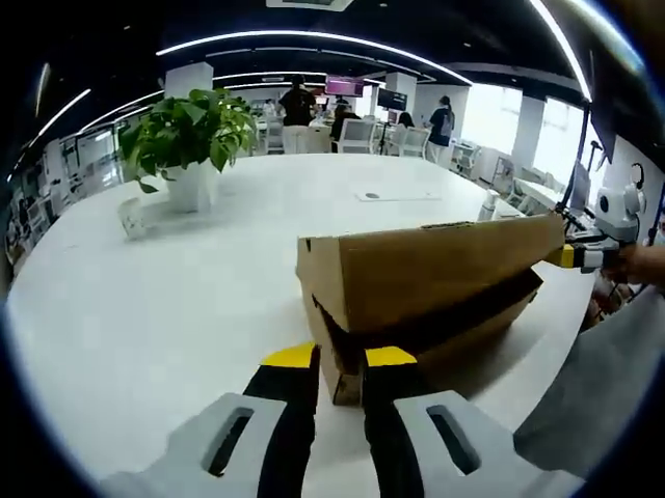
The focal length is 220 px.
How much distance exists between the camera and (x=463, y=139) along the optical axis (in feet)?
14.92

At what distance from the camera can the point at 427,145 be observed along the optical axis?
11.096 feet

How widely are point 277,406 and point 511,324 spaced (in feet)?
1.17

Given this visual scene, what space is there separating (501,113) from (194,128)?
19.479 feet

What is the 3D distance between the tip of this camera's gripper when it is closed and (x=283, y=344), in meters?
0.13

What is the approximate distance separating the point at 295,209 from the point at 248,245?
0.542 ft

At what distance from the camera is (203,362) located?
182 millimetres

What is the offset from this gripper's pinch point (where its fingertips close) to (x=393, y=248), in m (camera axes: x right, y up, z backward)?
(0.025, 0.050, 0.033)

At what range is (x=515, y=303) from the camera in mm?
174

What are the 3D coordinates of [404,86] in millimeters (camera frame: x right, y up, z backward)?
(1893, 4755, -5050)

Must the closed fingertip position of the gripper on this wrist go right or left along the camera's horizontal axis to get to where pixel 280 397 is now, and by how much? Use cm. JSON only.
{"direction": "left", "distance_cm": 1.8}

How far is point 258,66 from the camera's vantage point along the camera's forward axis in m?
4.30

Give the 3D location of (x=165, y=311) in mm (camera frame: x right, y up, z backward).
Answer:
(-243, -91, -223)

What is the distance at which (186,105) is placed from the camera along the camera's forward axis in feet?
0.88

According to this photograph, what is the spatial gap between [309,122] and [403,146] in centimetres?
159.5

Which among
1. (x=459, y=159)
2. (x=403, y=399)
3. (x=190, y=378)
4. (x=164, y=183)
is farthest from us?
(x=459, y=159)

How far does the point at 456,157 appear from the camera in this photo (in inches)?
158.13

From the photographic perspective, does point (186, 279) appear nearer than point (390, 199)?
Yes

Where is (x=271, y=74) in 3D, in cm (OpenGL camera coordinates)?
(-205.6, 513.0, -479.1)

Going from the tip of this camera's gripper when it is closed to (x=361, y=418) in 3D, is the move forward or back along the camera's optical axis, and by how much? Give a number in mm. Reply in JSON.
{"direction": "forward", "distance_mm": 35}

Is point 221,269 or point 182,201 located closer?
point 221,269

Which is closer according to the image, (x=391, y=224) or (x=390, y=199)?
(x=391, y=224)

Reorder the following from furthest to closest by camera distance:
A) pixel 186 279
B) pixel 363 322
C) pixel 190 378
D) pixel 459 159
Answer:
pixel 459 159 → pixel 186 279 → pixel 190 378 → pixel 363 322

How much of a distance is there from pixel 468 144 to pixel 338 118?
11.939ft

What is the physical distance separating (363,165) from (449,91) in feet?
20.35

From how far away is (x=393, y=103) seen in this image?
323.4 centimetres

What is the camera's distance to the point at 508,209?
2.299ft
